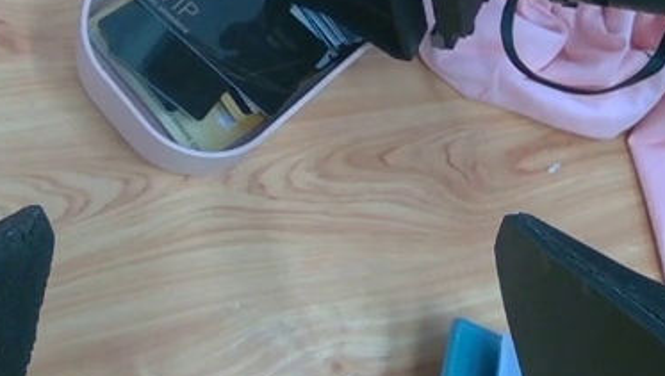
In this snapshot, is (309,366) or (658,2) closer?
(658,2)

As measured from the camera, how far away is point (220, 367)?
1.144 feet

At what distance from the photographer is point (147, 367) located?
33.5cm

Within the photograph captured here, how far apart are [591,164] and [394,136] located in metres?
0.131

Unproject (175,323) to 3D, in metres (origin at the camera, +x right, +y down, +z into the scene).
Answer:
(-0.071, 0.060, 0.345)

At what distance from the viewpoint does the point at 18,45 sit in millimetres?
343

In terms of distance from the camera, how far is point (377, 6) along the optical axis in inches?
13.22

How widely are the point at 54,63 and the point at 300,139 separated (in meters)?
0.126

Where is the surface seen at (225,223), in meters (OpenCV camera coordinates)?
(-0.051, 0.017, 0.365)

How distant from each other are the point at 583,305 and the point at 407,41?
23.4 centimetres

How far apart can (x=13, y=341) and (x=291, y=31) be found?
0.272 metres

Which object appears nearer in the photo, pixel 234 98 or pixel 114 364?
pixel 114 364

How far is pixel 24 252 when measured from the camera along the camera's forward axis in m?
0.131

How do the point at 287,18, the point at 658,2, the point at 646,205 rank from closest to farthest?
the point at 658,2
the point at 287,18
the point at 646,205

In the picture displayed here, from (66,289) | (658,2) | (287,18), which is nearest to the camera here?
(658,2)

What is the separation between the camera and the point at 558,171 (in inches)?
17.99

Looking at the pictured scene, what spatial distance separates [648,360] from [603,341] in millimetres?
12

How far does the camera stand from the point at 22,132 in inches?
13.18

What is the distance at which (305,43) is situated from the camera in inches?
14.89

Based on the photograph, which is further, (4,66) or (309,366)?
(309,366)

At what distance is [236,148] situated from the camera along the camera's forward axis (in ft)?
1.176

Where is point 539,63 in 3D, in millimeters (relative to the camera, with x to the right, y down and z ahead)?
(116, -71, 441)

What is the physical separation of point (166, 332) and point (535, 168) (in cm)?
23.0
